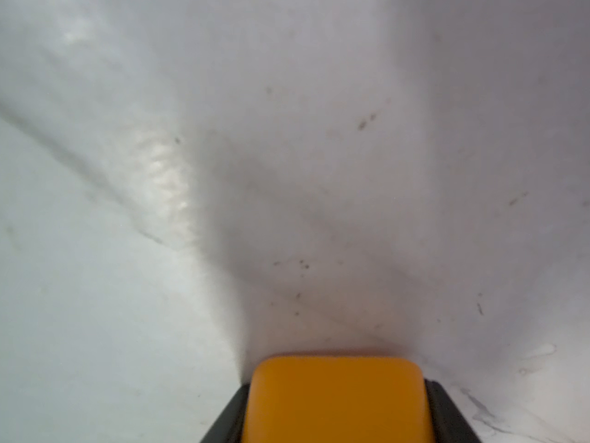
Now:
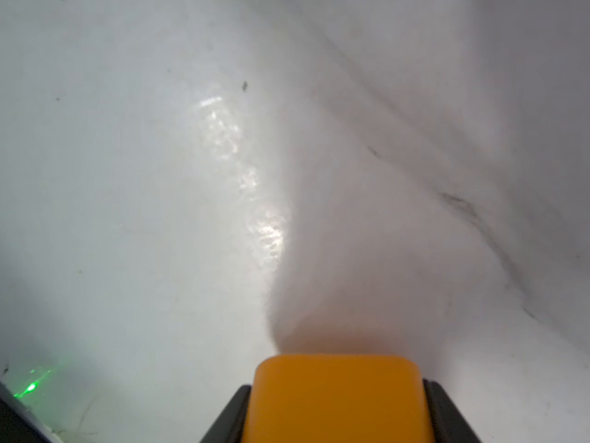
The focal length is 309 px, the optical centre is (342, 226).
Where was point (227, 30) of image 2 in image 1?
out of view
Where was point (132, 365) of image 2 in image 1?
out of view
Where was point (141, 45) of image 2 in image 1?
out of view
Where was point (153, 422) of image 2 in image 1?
out of view
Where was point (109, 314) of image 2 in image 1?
out of view
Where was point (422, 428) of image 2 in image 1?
on the gripper
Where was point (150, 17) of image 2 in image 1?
out of view
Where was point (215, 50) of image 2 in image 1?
out of view
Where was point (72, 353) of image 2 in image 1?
out of view
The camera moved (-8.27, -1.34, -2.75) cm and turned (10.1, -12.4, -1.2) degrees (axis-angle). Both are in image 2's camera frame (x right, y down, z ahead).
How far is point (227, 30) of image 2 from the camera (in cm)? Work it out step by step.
Same point in image 1: out of view, so can't triangulate
Depth ≈ 7.1 cm
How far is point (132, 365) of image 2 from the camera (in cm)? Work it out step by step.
Same point in image 1: out of view, so can't triangulate
Depth ≈ 11.6 cm
